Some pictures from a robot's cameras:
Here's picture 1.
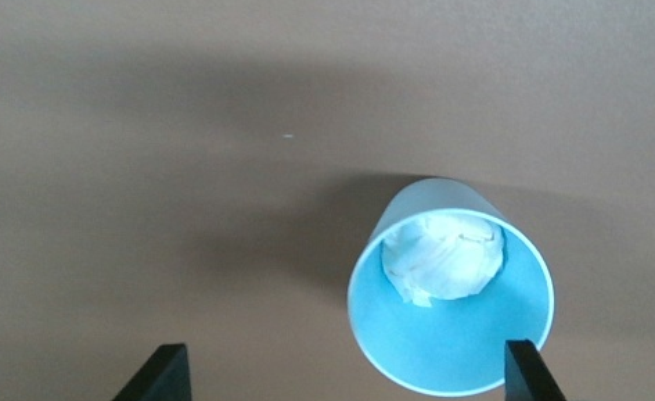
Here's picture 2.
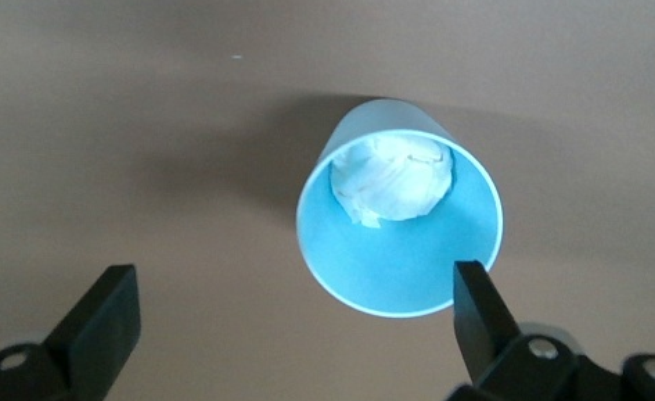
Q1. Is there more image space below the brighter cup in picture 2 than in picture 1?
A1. yes

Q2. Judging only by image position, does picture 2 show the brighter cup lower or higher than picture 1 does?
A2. higher

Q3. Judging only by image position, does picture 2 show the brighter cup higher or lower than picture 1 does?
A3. higher

